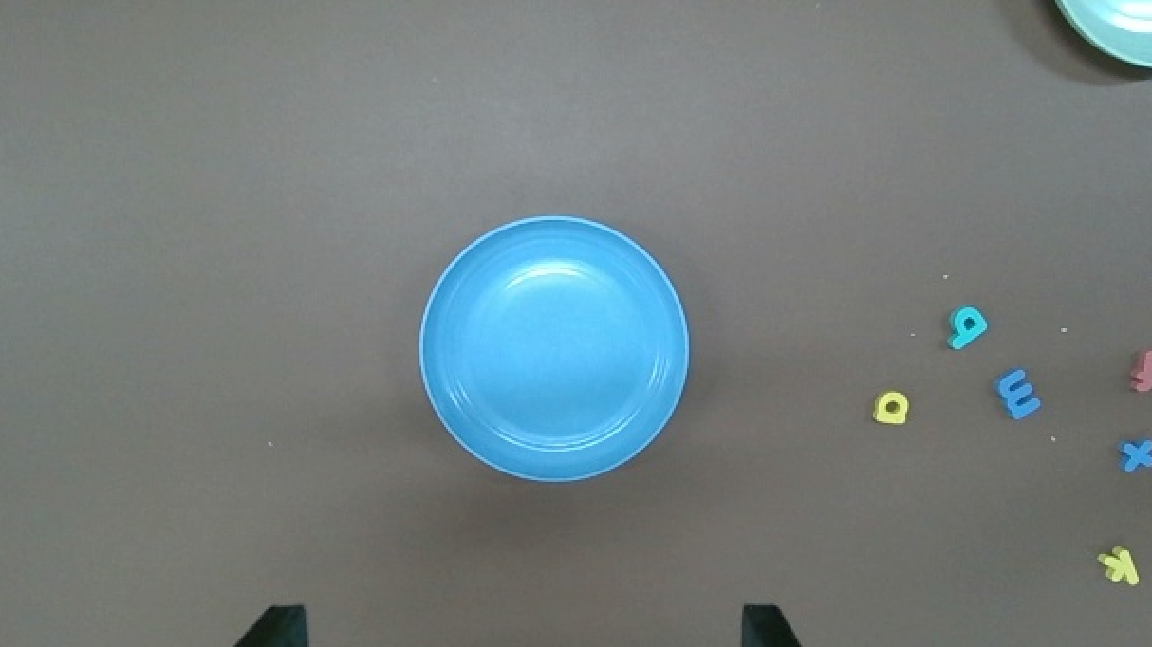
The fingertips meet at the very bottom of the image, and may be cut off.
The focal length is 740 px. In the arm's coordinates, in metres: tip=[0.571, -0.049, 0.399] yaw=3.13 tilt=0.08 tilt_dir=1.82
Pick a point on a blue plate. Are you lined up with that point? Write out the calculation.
Blue plate: at (553, 334)
Going straight down, the gripper lands at: (549, 340)
Error right in the image: about 0.003 m
Error up in the image: about 0.004 m
Image right, in the arm's axes = (cos(yaw), sin(yaw)) = (cos(3.13), sin(3.13)) = (-1.000, 0.012)
Image up, in the arm's axes = (-sin(yaw), cos(yaw)) = (-0.012, -1.000)
Move = error right * image right + error up * image up = 0.003 * (-1.000, 0.012) + 0.004 * (-0.012, -1.000) = (-0.003, -0.004) m
Goal = tip + move = (0.571, -0.049) + (-0.003, -0.004) = (0.568, -0.053) m
Length of the move = sqrt((-0.003)^2 + (-0.004)^2) = 0.005 m
Lined up (within 0.02 m)? 0.005 < 0.02, so yes
